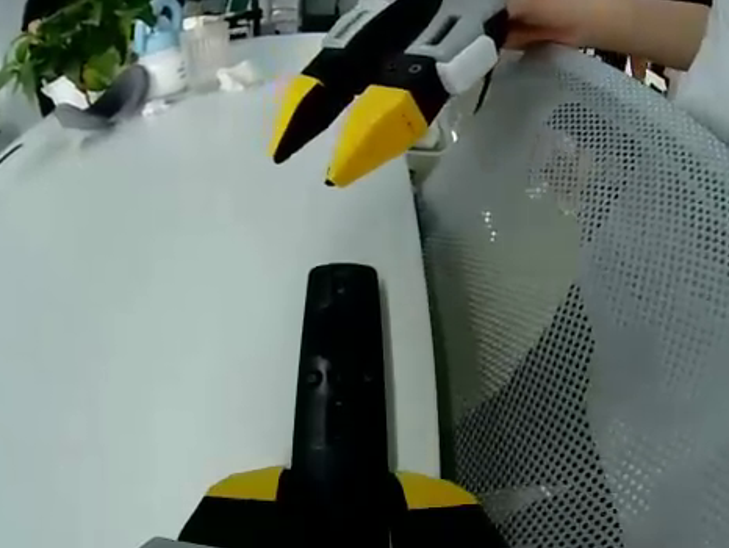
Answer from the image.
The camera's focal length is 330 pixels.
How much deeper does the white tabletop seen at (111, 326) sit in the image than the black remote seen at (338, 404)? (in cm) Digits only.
4.0
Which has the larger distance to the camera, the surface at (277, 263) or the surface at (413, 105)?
surface at (277, 263)
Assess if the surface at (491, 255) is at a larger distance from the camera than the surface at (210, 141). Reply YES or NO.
NO
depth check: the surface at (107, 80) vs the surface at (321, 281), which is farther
surface at (107, 80)
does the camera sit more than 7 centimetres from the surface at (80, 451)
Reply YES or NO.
YES
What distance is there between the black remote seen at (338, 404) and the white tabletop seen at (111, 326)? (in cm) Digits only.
14.7
